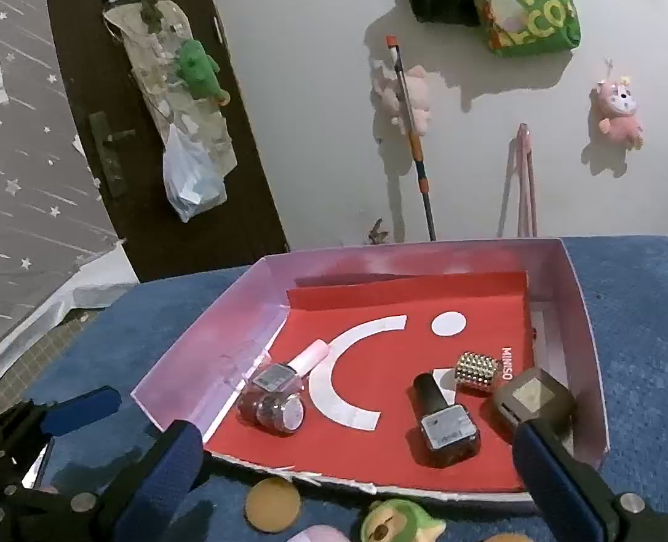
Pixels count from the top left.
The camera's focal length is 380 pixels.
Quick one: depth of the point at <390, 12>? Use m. 1.096 metres.
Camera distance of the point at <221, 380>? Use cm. 34.4 centimetres.
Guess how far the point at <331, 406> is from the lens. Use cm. 28.6 centimetres.
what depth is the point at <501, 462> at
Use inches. 7.8 inches.
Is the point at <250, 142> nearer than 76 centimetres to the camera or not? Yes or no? No.
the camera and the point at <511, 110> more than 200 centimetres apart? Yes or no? No.
